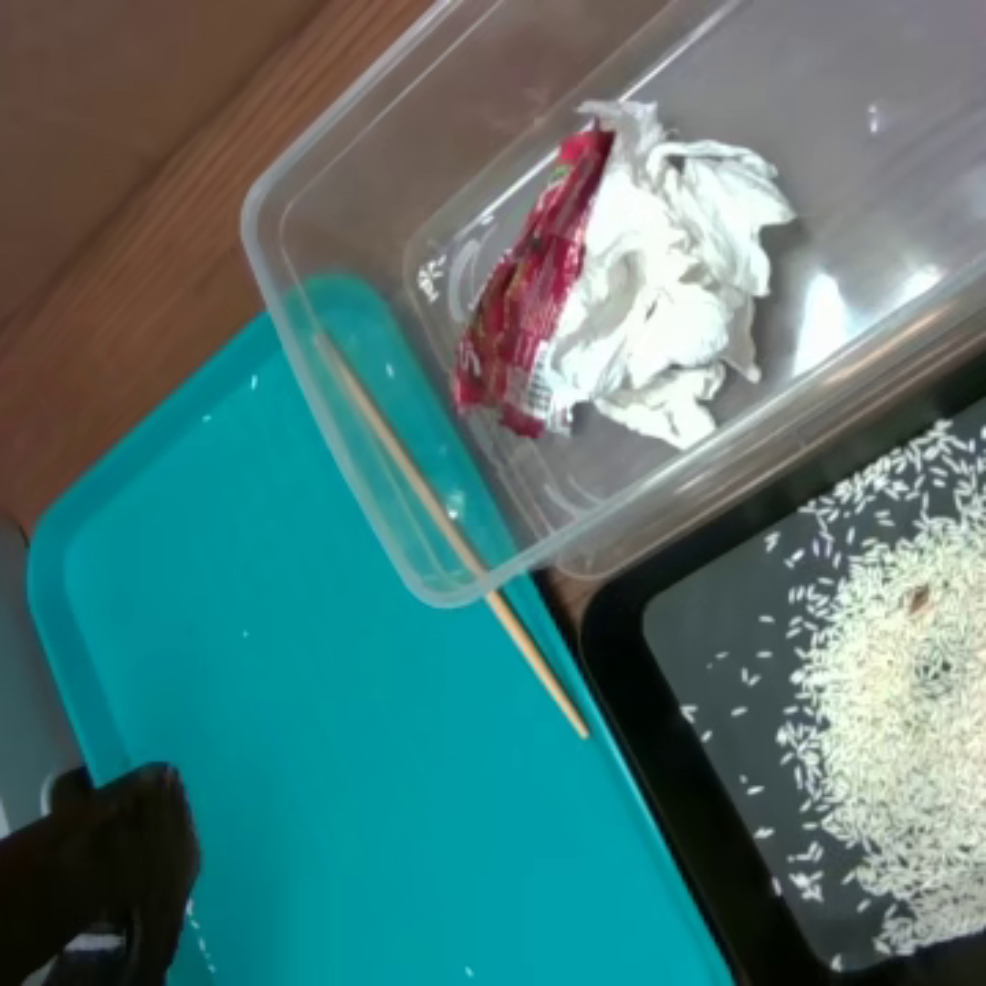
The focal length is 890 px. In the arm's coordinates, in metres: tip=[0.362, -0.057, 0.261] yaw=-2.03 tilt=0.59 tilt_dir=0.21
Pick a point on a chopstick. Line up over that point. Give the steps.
Chopstick: pixel (327, 346)
Going straight down, the gripper lands at: (883, 596)
Offset right in the picture ≈ -0.192 m
Offset up in the picture ≈ 0.093 m
Picture right, in the arm's axes = (cos(yaw), sin(yaw)) = (cos(-2.03), sin(-2.03)) = (-0.443, -0.896)
Picture up, in the arm's axes = (-sin(yaw), cos(yaw)) = (0.896, -0.443)
Move = offset right · picture right + offset up · picture up = -0.192 · (-0.443, -0.896) + 0.093 · (0.896, -0.443) = (0.168, 0.131) m
Target = tip + move = (0.362, -0.057) + (0.168, 0.131) = (0.530, 0.074) m
Length of the move = √(0.168² + 0.131²) = 0.213 m
Lined up already (within 0.02 m)? 0.213 ≥ 0.02, so no
